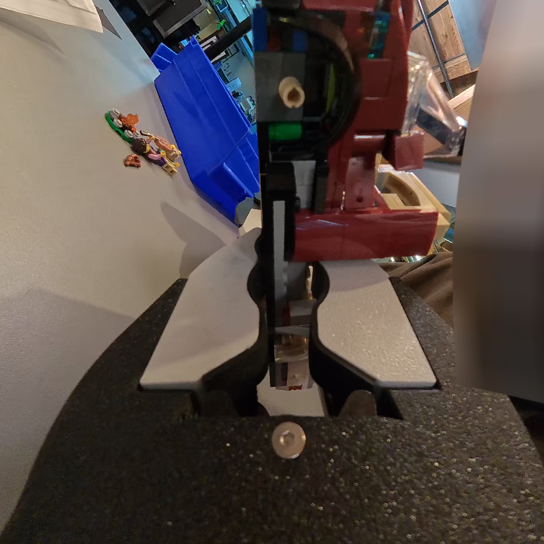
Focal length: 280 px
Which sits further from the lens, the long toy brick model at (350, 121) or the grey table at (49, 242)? The grey table
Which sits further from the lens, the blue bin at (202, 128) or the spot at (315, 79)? The blue bin at (202, 128)
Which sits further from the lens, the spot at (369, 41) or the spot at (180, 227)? The spot at (180, 227)
